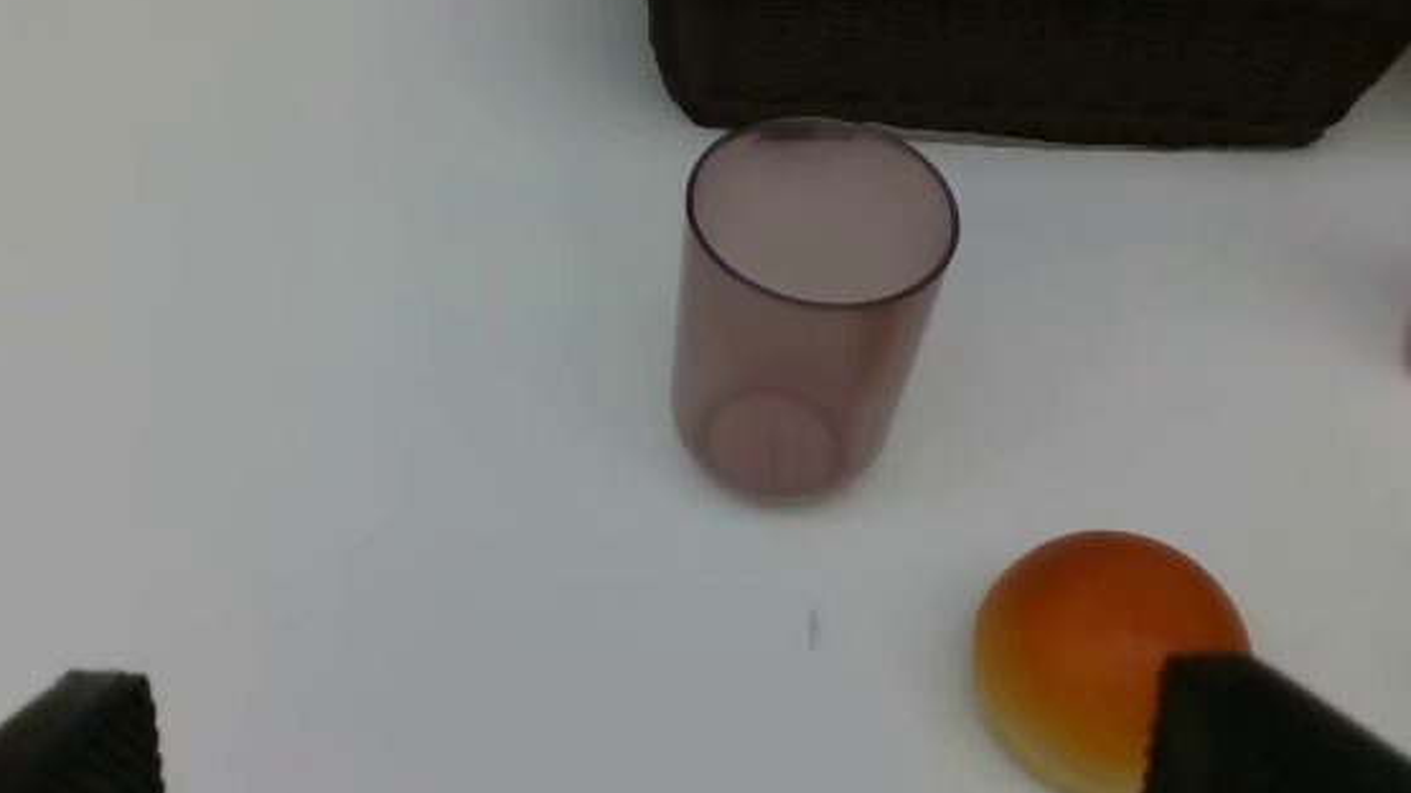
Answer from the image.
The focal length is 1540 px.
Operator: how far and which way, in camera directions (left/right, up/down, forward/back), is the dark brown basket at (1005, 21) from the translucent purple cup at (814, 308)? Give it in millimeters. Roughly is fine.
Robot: Right 78 mm, up 93 mm, forward 120 mm.
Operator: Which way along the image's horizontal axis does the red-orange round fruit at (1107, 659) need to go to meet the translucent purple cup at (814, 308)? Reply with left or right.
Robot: Left.
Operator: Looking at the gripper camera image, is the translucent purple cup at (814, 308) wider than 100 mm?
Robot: No.
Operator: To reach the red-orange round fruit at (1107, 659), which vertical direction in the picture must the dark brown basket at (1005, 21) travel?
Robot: Down.
